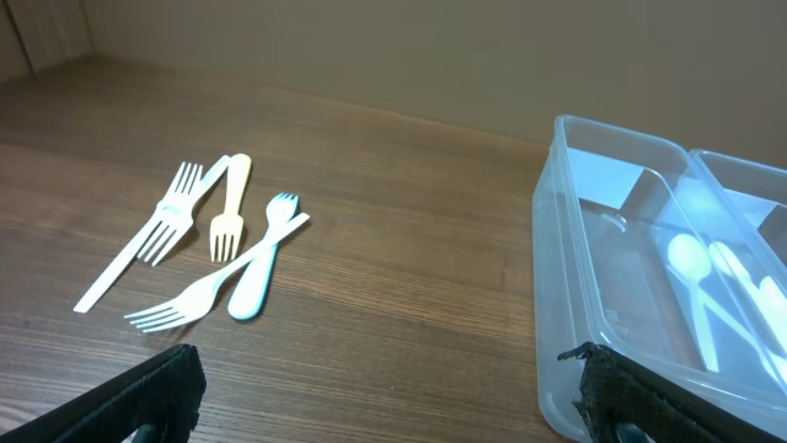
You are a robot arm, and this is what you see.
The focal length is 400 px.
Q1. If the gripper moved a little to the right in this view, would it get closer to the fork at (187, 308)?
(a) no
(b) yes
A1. a

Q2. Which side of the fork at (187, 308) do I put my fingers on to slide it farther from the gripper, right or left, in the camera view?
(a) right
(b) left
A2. a

